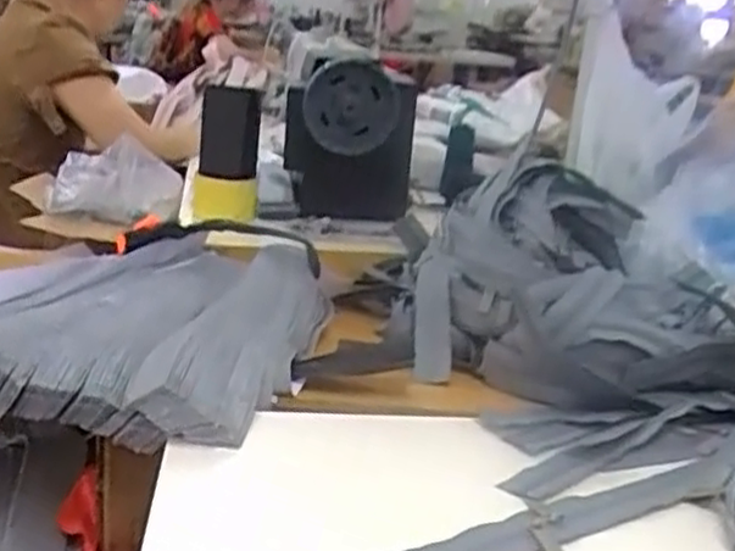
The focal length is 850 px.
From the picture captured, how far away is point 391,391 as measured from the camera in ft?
2.204

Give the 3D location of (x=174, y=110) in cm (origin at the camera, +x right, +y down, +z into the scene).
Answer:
(-43.7, -37.5, 190.4)

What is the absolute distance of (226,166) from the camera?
1057 mm

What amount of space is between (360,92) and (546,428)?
0.493m

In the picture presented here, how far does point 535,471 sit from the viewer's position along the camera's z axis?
56.9 centimetres

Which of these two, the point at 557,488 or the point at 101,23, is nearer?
the point at 557,488

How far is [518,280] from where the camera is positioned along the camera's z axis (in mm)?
701

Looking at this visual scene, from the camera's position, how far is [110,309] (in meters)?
0.714

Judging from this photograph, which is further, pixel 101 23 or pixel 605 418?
pixel 101 23

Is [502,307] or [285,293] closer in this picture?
[502,307]

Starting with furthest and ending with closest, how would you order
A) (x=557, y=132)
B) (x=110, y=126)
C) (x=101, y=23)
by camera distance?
(x=557, y=132) → (x=101, y=23) → (x=110, y=126)

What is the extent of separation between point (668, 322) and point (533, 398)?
13.7 cm

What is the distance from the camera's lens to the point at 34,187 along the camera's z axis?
1.155 meters

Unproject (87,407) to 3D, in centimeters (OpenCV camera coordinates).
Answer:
(-19.4, 9.2, 58.0)

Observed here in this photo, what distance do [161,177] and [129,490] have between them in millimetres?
627

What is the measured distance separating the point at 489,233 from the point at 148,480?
361 mm

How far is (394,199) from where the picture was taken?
1068 millimetres

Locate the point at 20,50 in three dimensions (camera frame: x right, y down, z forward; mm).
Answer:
(-542, -351, 1299)

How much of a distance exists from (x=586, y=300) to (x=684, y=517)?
0.201m

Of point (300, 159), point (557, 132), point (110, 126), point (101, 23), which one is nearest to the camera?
point (300, 159)

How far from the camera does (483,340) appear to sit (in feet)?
2.370

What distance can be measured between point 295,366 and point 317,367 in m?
0.018

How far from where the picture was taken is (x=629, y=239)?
93.5 centimetres
